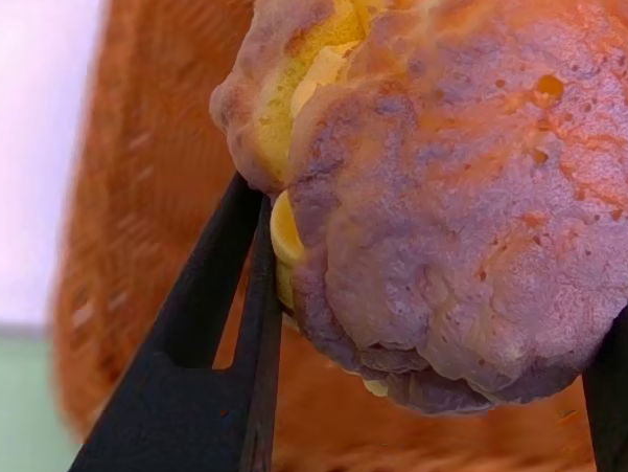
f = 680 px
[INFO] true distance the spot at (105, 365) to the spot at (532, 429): 0.129 m
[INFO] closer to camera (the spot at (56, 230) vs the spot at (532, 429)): the spot at (532, 429)
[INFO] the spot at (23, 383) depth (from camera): 0.285 m
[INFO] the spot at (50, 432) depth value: 0.280 m
